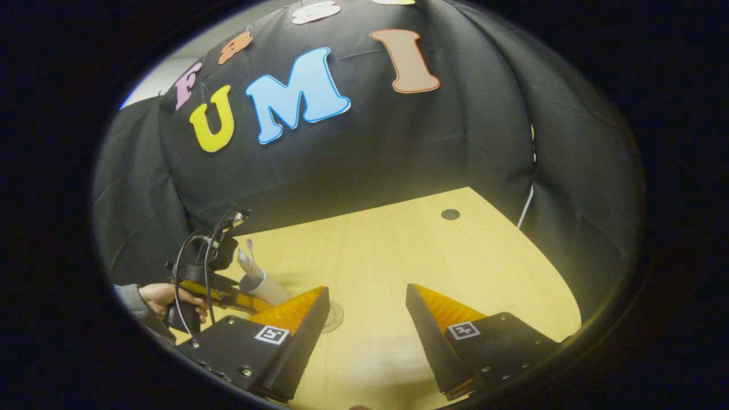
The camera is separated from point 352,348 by 21.0 centimeters.
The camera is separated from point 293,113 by 46.9 centimeters.
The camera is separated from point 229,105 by 45.0 centimeters.
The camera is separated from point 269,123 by 49.6 centimeters.
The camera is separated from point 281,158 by 55.9 centimeters.
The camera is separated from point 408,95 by 42.2 centimeters.
